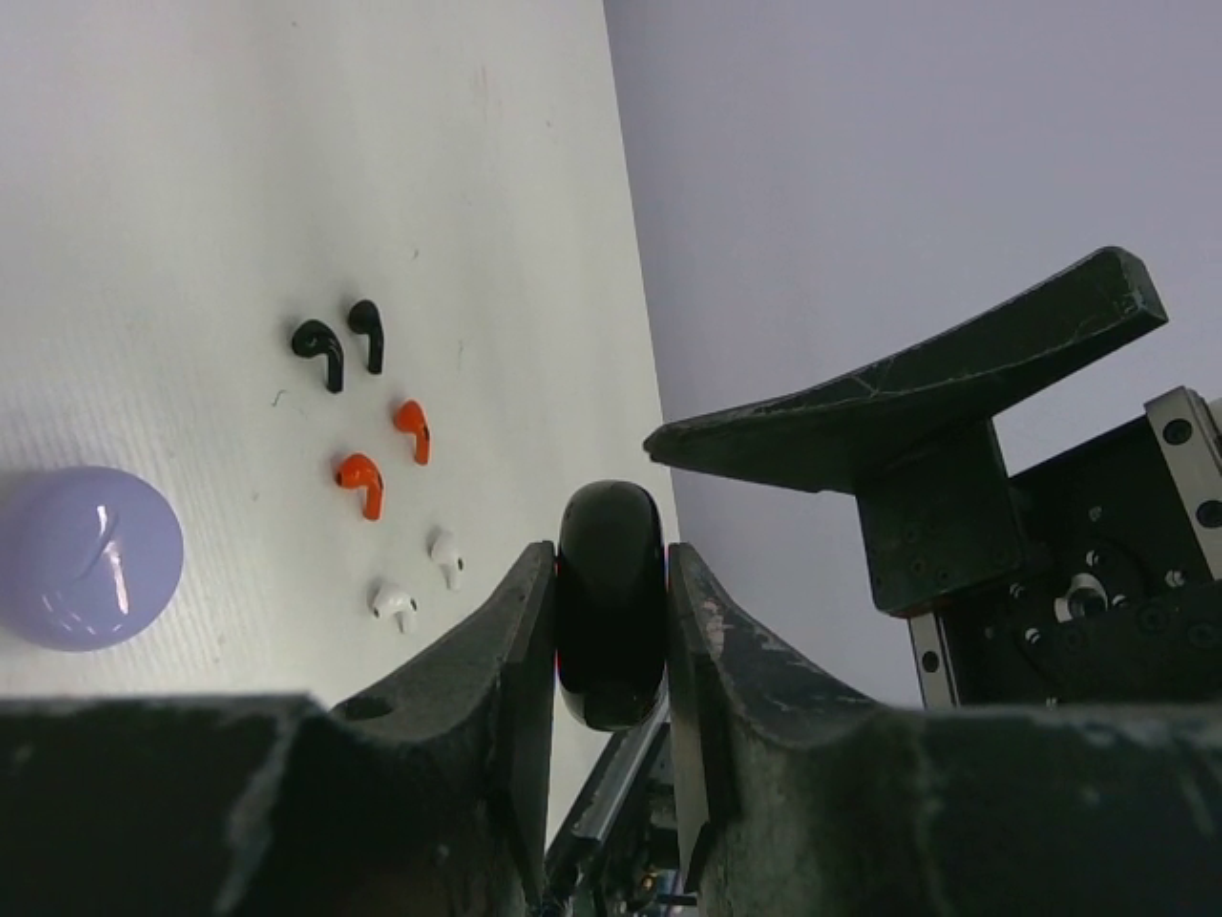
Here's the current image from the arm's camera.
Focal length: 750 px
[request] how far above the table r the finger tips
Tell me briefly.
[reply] The tool tip's height over the table is 6.3 in.
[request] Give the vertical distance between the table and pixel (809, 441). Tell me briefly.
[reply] Pixel (809, 441) is 7.7 in above the table.
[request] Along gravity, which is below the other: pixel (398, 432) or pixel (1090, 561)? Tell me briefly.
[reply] Of pixel (398, 432) and pixel (1090, 561), pixel (398, 432) is lower.
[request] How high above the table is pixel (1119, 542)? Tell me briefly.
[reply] Pixel (1119, 542) is 10.5 in above the table.
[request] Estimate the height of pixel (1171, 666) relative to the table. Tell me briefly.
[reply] Relative to the table, the height of pixel (1171, 666) is 10.5 in.
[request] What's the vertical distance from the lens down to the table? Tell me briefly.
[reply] The camera is 8.4 in above the table.
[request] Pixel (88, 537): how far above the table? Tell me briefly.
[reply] Relative to the table, the height of pixel (88, 537) is 0.8 in.
